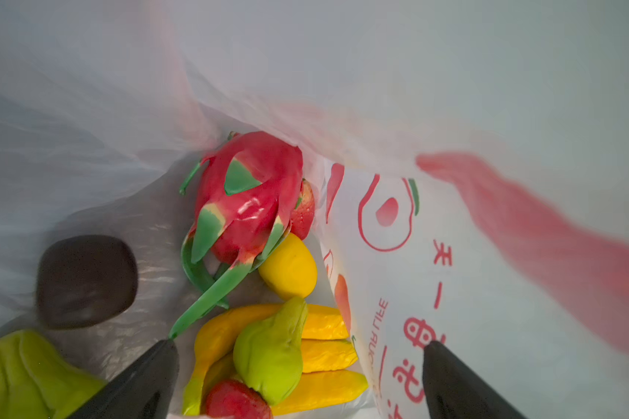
Query: In a NumPy image array indexed as img[row, col] with row 0 at the top, is the row index of the yellow-green pear larger than that of the dark brown fruit at [87, 282]?
(A) no
(B) yes
Result: B
Query: Is the sign of range_to(the yellow fruit at [289, 267]) minus range_to(the dark brown fruit at [87, 282]) negative or positive?
(A) negative
(B) positive
Result: B
Query: Suppose a hand passes sideways just in front of the lens, blocking the dark brown fruit at [87, 282] earlier than the yellow-green pear. From which side, right or left, did it enter?
(A) left
(B) right
Result: A
Query: If the yellow-green pear shifted slightly right in the frame, would the horizontal distance between the yellow-green pear and the dark brown fruit at [87, 282] shrink?
(A) no
(B) yes
Result: A
Query: In a y-up frame laid over the photo, is the y component of the offset vector from the yellow-green pear toward the dragon fruit at [248, 200] positive or negative?
(A) negative
(B) positive
Result: B
